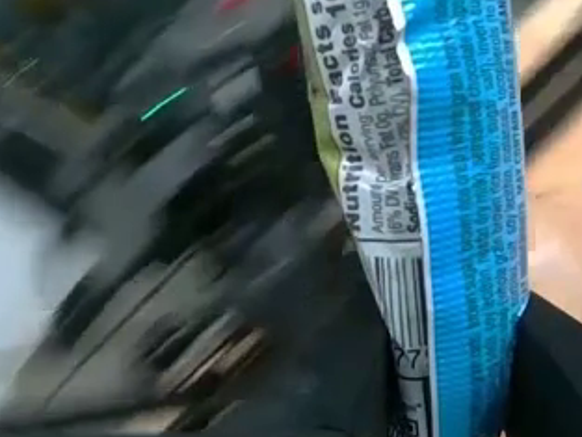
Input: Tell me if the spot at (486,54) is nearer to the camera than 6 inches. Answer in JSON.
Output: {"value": true}
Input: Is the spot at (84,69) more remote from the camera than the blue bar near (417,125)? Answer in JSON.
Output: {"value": true}
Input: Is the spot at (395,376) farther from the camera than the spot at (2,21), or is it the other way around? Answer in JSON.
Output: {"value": "spot at (2,21)"}
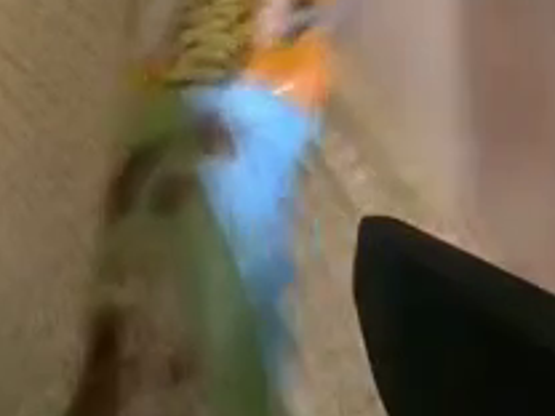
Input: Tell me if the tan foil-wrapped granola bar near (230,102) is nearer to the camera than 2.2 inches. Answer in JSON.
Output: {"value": false}
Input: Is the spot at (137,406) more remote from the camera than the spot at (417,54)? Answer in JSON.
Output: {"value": false}
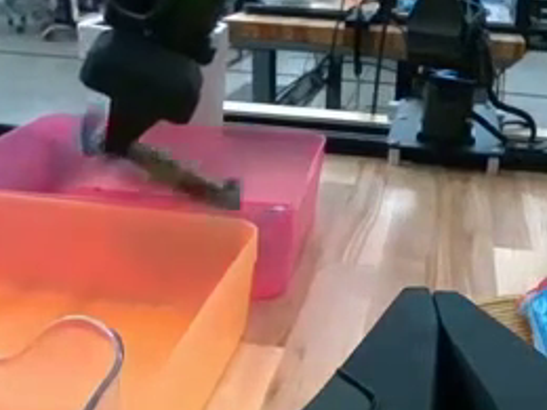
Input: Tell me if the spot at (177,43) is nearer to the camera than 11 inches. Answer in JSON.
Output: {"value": false}
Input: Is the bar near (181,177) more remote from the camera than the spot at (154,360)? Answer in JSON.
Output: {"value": true}
